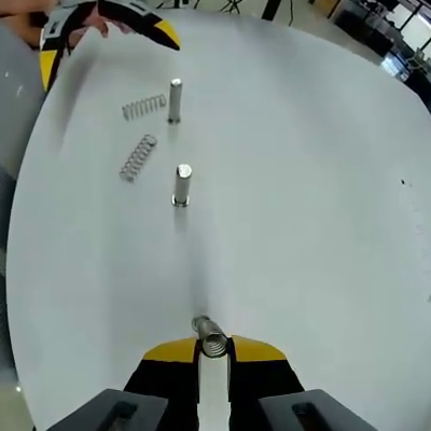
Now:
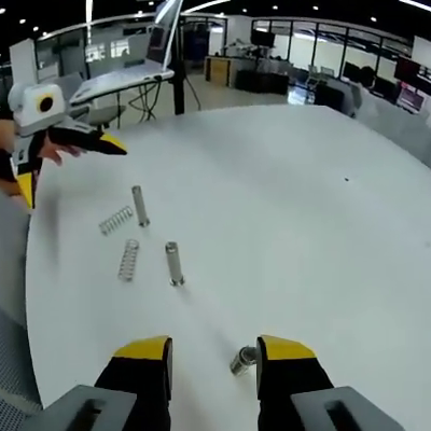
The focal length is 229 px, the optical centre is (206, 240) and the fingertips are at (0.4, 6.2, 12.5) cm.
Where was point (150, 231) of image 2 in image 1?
[177, 130]
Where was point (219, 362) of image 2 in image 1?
[185, 311]
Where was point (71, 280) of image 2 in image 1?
[70, 162]
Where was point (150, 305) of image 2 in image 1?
[140, 218]
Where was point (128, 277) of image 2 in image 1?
[131, 177]
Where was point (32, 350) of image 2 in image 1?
[13, 219]
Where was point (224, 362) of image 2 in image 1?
[190, 314]
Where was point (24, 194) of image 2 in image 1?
[41, 71]
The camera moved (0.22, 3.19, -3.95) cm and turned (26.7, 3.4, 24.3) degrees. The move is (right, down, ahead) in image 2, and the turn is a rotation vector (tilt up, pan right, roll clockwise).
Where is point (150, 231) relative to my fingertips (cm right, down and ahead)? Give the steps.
In image 1: (177, 130)
Lens distortion: too large to triangulate
Depth ≈ 30.0 cm
Right of the camera ≈ -7.6 cm
Down from the camera ≈ -1.2 cm
From the fingertips = (right, down, depth) − fingertips = (-7.6, -1.2, 30.0) − (0.4, 6.2, 12.5) = (-8.0, -7.4, 17.5) cm
Would closing now pinch that exact spot? no
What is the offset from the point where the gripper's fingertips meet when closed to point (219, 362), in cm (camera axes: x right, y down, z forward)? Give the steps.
In image 1: (185, 311)
Lens distortion: too large to triangulate
Depth ≈ 18.7 cm
Right of the camera ≈ 1.1 cm
Down from the camera ≈ 11.2 cm
From the fingertips = (right, down, depth) − fingertips = (1.1, 11.2, 18.7) − (0.4, 6.2, 12.5) = (0.7, 5.0, 6.2) cm
Would closing now pinch that exact spot? no
